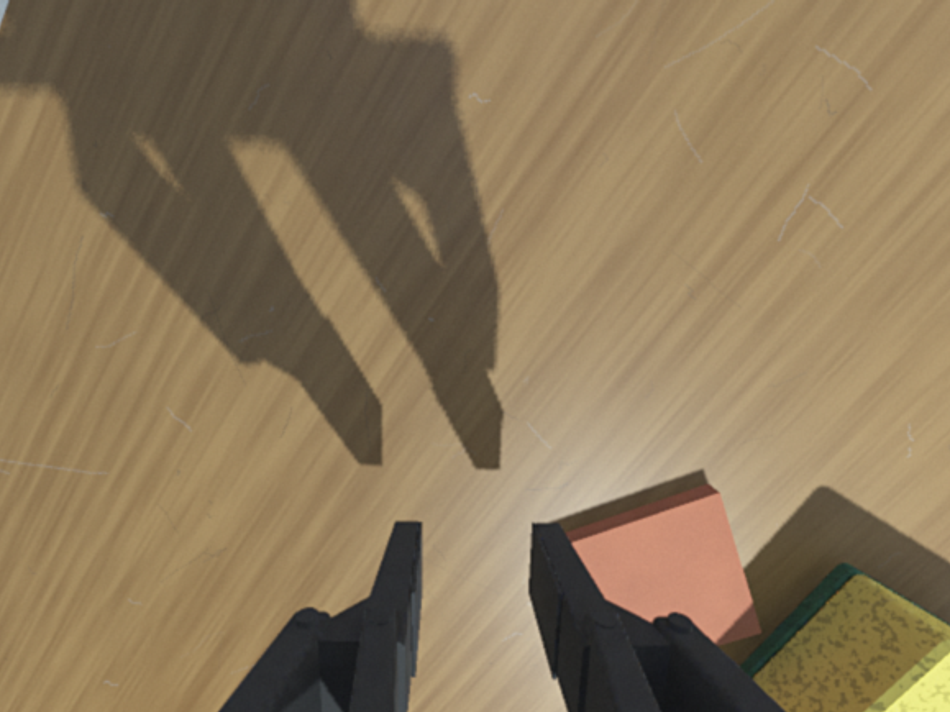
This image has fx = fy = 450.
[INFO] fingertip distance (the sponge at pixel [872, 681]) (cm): 13.3
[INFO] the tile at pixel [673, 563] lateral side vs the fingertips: right
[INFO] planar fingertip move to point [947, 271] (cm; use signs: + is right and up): (15.0, 8.6)
